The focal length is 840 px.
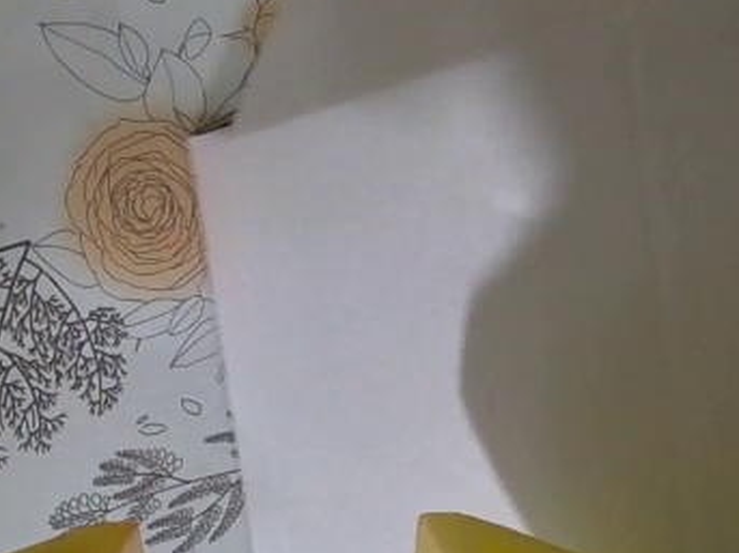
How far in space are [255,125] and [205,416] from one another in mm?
68

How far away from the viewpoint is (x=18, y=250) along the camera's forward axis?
6.50 inches

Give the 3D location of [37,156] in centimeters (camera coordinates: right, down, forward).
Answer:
(-6.9, -2.5, 16.7)

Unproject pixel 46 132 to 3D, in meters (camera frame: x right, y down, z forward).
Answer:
(-0.068, -0.030, 0.168)

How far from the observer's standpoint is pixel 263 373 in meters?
0.180

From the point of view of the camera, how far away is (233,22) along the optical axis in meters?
0.195

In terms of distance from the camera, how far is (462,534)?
0.086m

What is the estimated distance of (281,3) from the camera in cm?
20.3

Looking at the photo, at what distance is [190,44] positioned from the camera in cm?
18.8

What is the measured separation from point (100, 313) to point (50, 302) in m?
0.011

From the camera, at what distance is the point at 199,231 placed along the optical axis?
190mm

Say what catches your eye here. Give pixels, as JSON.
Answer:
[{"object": "flat panel", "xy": [604, 274]}]

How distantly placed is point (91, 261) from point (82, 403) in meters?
0.030

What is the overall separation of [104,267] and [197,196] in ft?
0.091

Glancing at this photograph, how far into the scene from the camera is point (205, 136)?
188mm
